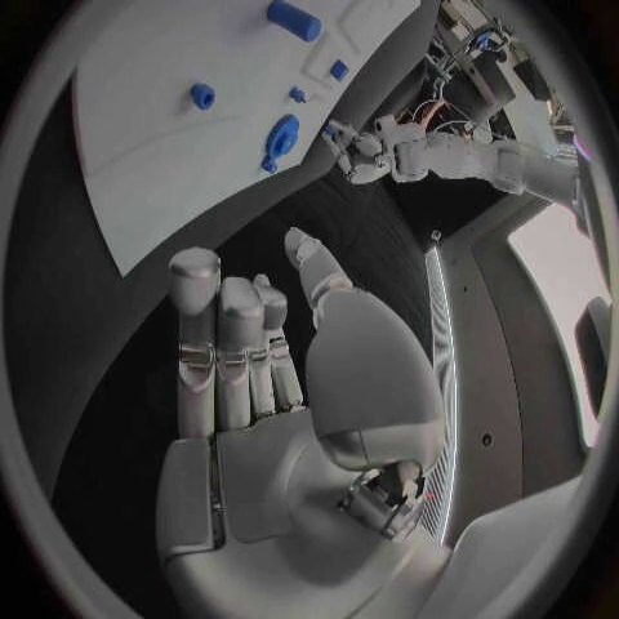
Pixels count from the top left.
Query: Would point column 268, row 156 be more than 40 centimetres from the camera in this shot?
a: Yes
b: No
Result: b
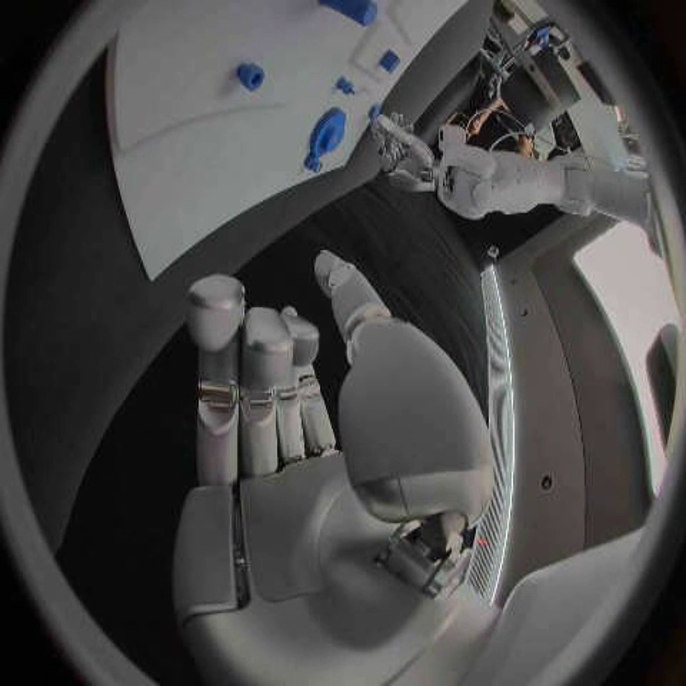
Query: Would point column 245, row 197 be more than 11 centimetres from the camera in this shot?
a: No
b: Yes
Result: b
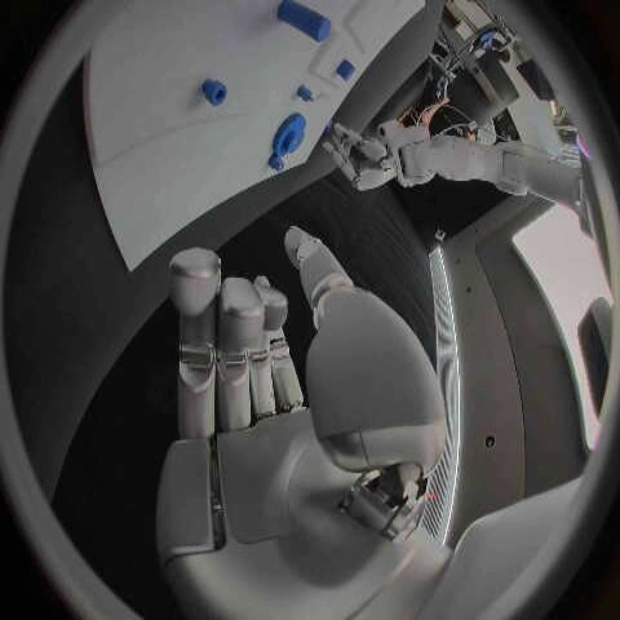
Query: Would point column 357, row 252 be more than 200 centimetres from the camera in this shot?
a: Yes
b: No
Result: b
